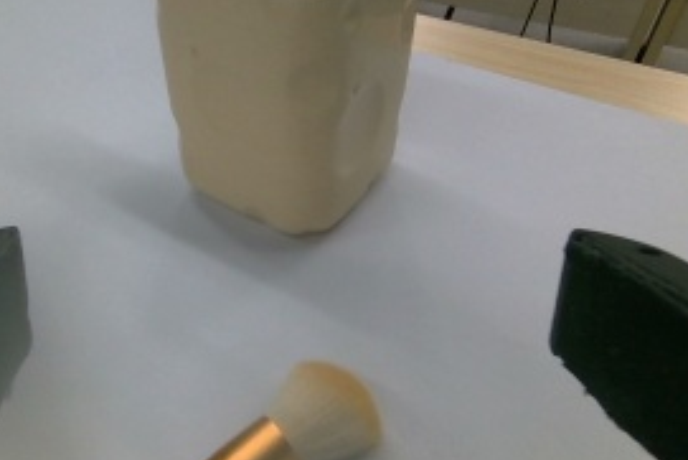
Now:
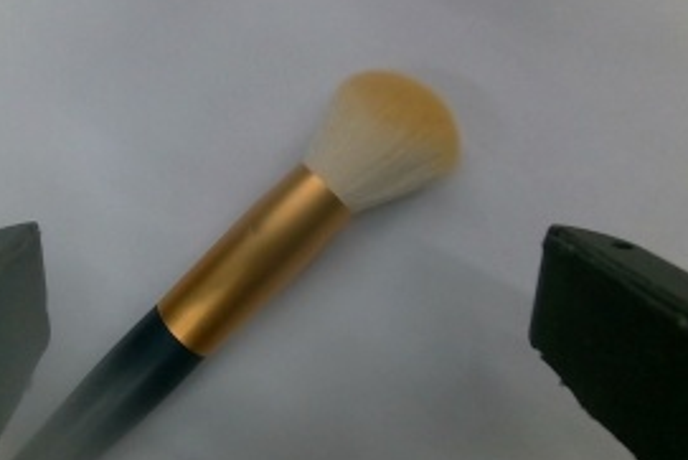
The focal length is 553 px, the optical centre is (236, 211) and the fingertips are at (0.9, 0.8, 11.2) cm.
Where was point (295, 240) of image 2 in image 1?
out of view
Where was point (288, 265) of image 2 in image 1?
out of view
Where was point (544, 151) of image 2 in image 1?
[448, 443]
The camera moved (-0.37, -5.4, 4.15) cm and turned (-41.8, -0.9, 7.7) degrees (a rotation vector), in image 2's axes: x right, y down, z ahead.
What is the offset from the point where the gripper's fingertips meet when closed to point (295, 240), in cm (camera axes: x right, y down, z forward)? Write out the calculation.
Same point in image 1: out of view, so can't triangulate
Depth by eye ~ 11.9 cm
Right of the camera = (x - centre x) * depth / focal length = (295 - 236) * 11.9 / 553 = 1.3 cm
Down from the camera = (y - centre y) * depth / focal length = (240 - 211) * 11.9 / 553 = 0.6 cm
From the fingertips = (right, down, depth) - fingertips = (1.3, 0.6, 11.9) - (0.9, 0.8, 11.2) = (0.4, -0.2, 0.7) cm
Between the fingers? maybe
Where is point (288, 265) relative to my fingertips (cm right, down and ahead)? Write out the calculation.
Same point in image 1: out of view, so can't triangulate
Depth by eye ~ 12.2 cm
Right of the camera = (x - centre x) * depth / focal length = (288 - 236) * 12.2 / 553 = 1.1 cm
Down from the camera = (y - centre y) * depth / focal length = (265 - 211) * 12.2 / 553 = 1.2 cm
From the fingertips = (right, down, depth) - fingertips = (1.1, 1.2, 12.2) - (0.9, 0.8, 11.2) = (0.2, 0.4, 1.0) cm
Between the fingers? maybe
